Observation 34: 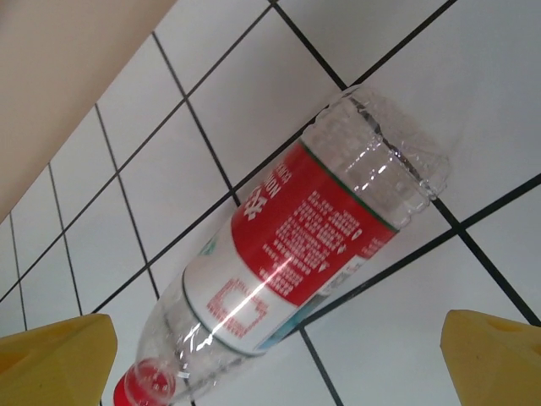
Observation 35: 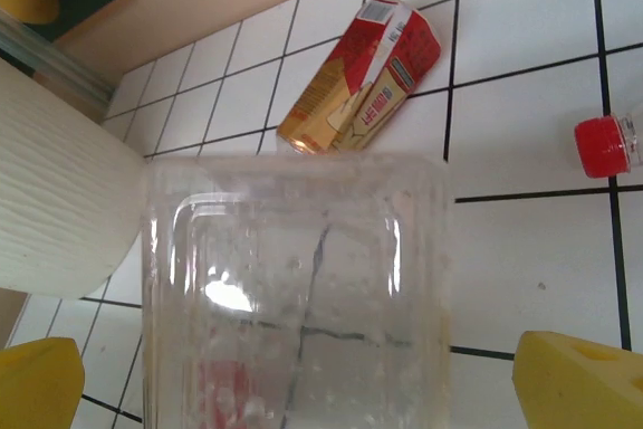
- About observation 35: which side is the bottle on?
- Right
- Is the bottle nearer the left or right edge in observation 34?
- Right
